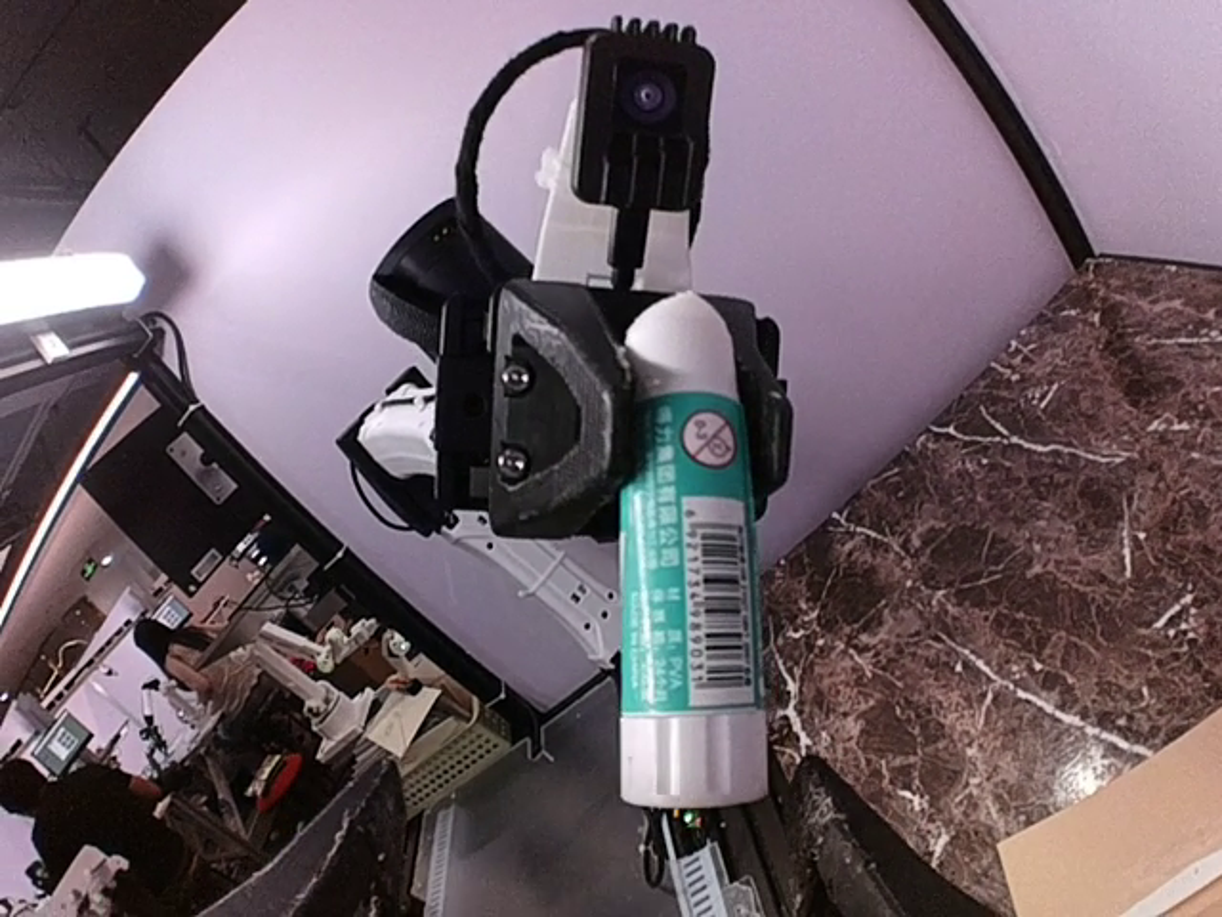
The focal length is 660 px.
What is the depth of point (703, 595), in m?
0.096
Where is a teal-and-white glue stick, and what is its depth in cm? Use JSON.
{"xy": [694, 725], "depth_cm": 8.9}
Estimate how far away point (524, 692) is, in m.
0.845
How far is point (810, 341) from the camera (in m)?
0.729
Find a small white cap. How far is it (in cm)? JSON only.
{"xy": [680, 344], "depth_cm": 11.2}
